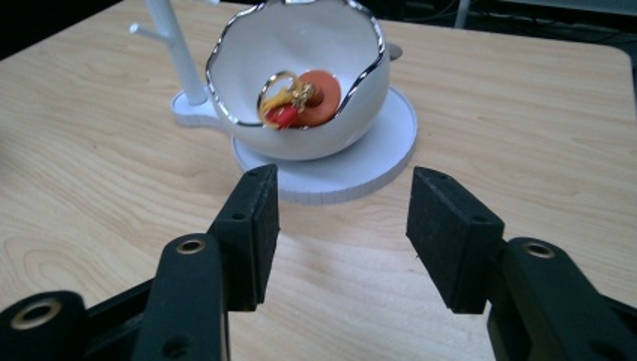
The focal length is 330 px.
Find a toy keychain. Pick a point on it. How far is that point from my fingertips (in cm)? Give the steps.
Where the fingertips would meet: pixel (343, 199), depth: about 11.2 cm
Toy keychain: pixel (301, 107), depth: about 19.9 cm
Forward = object depth - fingertip depth = 19.9 - 11.2 = 8.7 cm
Right of the fingertips: about -1.9 cm
Down from the fingertips: about -5.1 cm
Distance = sqrt(forward^2 + right^2 + down^2) = sqrt(8.7^2 + (-1.9)^2 + (-5.1)^2) = 10.3 cm
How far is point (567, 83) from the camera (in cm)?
32.7
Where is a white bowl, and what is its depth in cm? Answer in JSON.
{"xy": [298, 36], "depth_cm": 28.4}
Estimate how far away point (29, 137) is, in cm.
35.9
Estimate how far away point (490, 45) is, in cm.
38.6
